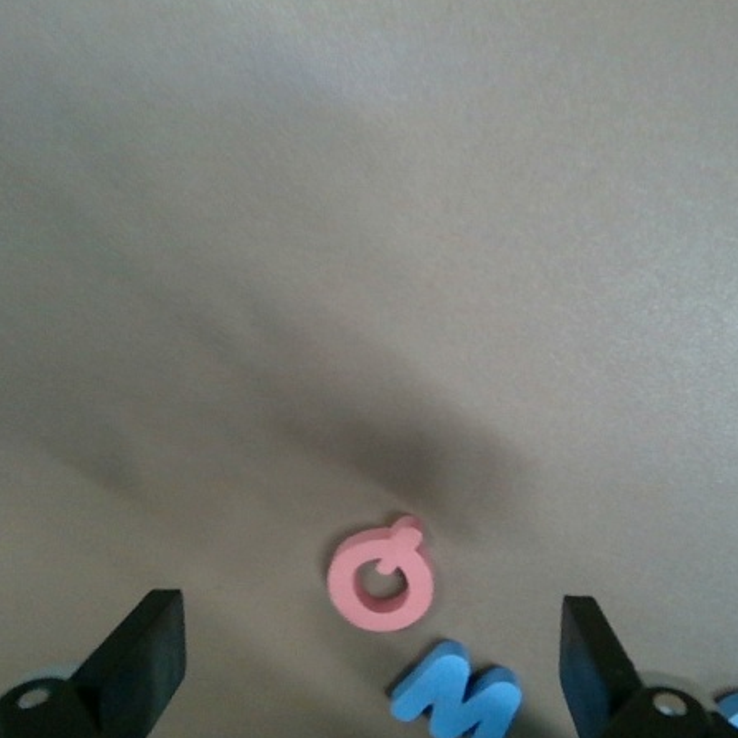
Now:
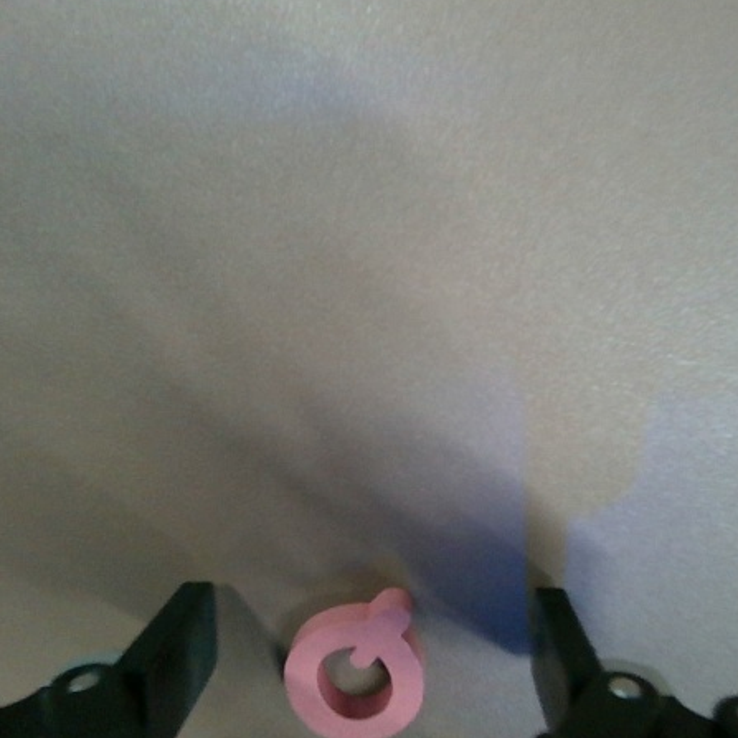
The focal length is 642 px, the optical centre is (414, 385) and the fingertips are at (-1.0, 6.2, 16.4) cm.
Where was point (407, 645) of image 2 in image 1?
[420, 557]
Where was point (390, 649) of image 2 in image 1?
[407, 560]
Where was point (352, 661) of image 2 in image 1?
[379, 569]
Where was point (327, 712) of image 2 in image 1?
[361, 608]
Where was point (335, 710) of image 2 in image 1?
[367, 606]
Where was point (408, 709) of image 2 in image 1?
[421, 604]
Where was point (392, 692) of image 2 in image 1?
[408, 592]
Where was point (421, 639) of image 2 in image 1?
[430, 552]
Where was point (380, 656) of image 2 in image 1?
[399, 565]
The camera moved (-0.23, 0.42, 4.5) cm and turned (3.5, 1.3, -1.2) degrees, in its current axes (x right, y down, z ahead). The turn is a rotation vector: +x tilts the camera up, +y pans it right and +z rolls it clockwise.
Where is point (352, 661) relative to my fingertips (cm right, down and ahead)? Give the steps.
In image 1: (379, 569)
Lens distortion: small
Corrected for the turn = (379, 569) rotated by (-3.5, -1.3, 1.2) degrees = (359, 612)
Disparity in y = 612 - 661 = -49 px
Pixels from centre = 612 - 385 = 227 px
Depth = (focal length * move down - pixels from centre * move ahead) / disparity = (642 * 0.42 - 227 * 4.5) / (-49) = (269.64 - 1021.5) / (-49) = -751.86 / (-49) = 15.3 cm
Right of the camera = (x - centre x) * depth / focal length = (352 - 414) * 15.3 / 642 = -1.5 cm
Down from the camera = (y - centre y) * depth / focal length = (661 - 385) * 15.3 / 642 = 6.6 cm
Offset = (right, down, depth) - fingertips = (-1.5, 6.6, 15.3) - (-1.0, 6.2, 16.4) = (-0.5, 0.4, -1.1) cm
Between the fingers? yes
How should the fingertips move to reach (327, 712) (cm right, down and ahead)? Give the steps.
In image 1: (361, 608)
Lens distortion: small
Corrected for the turn = (361, 608) rotated by (-3.5, -1.3, 1.2) degrees = (340, 652)
Disparity in y = 652 - 712 = -60 px
Pixels from centre = 652 - 385 = 267 px
Depth = (focal length * move down - pixels from centre * move ahead) / disparity = (642 * 0.42 - 267 * 4.5) / (-60) = (269.64 - 1201.5) / (-60) = -931.86 / (-60) = 15.5 cm
Right of the camera = (x - centre x) * depth / focal length = (327 - 414) * 15.5 / 642 = -2.1 cm
Down from the camera = (y - centre y) * depth / focal length = (712 - 385) * 15.5 / 642 = 7.9 cm
Offset = (right, down, depth) - fingertips = (-2.1, 7.9, 15.5) - (-1.0, 6.2, 16.4) = (-1.1, 1.7, -0.9) cm
Between the fingers? maybe
